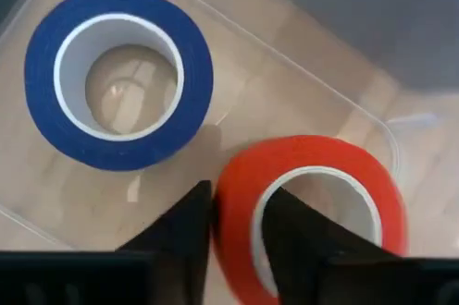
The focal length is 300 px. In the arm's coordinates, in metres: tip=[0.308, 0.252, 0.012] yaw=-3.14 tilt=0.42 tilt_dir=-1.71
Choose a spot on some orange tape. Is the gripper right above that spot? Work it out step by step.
Orange tape: pixel (284, 153)
Where the gripper would land: (234, 193)
Offset right in the picture ≈ 0.014 m
Offset up in the picture ≈ 0.014 m
Picture right, in the arm's axes = (cos(yaw), sin(yaw)) = (cos(-3.14), sin(-3.14)) = (-1.000, -0.002)
Picture up, in the arm's axes = (-sin(yaw), cos(yaw)) = (0.002, -1.000)
Move = offset right × picture right + offset up × picture up = 0.014 × (-1.000, -0.002) + 0.014 × (0.002, -1.000) = (-0.014, -0.014) m
New position = tip + move = (0.308, 0.252) + (-0.014, -0.014) = (0.294, 0.238) m
Length of the move = √((-0.014)² + (-0.014)²) = 0.01980 m
Lined up (within 0.02 m)? 0.01980 < 0.02, so yes
